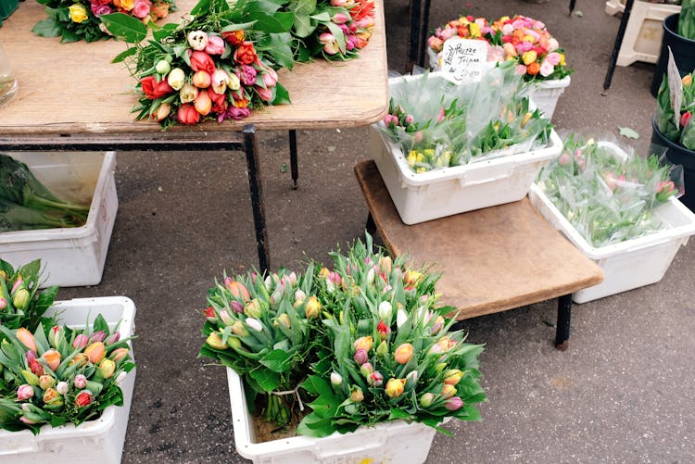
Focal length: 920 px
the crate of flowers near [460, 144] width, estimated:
0.42 metres
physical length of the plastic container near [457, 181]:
0.41 metres
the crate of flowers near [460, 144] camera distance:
2.14 metres
